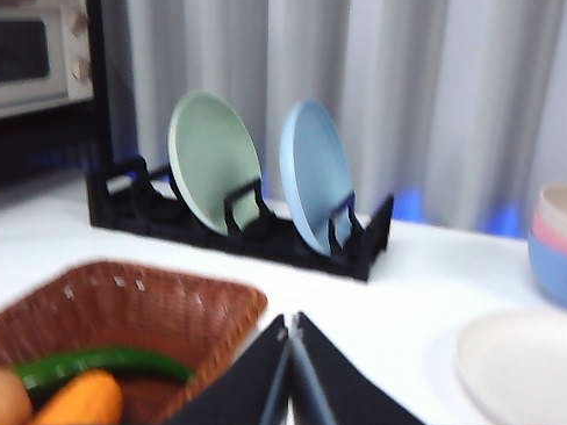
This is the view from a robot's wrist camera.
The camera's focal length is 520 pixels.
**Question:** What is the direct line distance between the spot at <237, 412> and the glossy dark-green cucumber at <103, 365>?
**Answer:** Close to 36.1 cm.

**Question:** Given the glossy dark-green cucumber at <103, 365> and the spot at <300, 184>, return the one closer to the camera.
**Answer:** Closer: the glossy dark-green cucumber at <103, 365>

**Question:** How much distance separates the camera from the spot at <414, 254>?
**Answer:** The camera is 72.0 cm from the spot at <414, 254>.

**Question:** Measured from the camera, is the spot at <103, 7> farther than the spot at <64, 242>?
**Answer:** Yes.

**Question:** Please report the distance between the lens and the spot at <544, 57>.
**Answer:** Roughly 74.9 cm.

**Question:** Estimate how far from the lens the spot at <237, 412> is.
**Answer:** Approximately 8.2 cm.

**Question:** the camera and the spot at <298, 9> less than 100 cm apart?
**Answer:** Yes.

